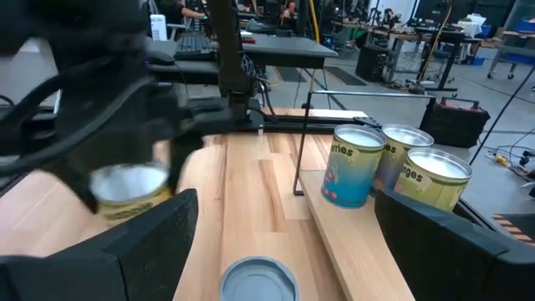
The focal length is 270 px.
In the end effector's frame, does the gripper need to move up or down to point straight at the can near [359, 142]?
down
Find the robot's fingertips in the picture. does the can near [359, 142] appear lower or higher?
higher
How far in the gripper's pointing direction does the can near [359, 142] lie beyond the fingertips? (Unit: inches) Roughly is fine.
9 in
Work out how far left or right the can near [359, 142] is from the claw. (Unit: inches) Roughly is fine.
4 in to the right
